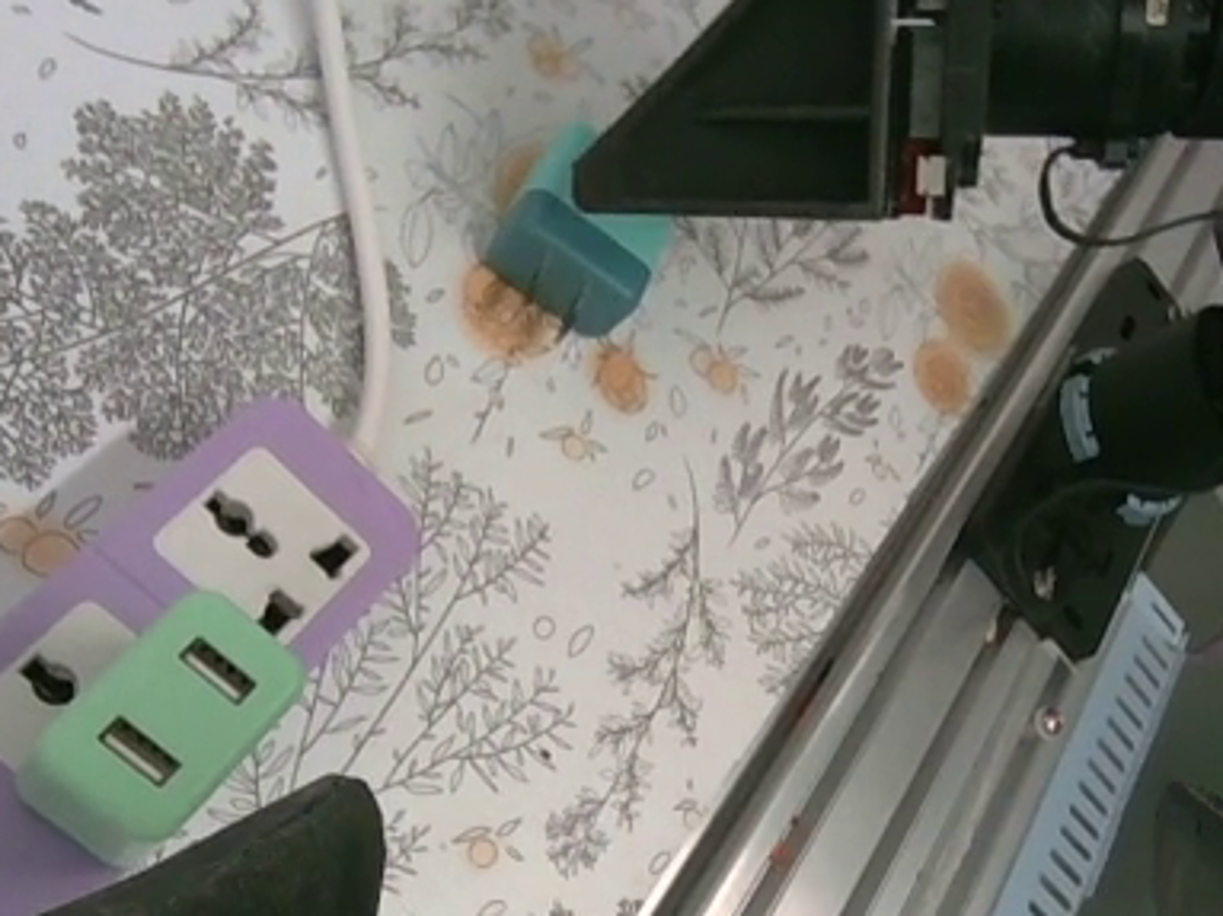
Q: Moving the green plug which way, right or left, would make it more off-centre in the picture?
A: Left.
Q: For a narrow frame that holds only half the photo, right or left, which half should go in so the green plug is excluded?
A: Right.
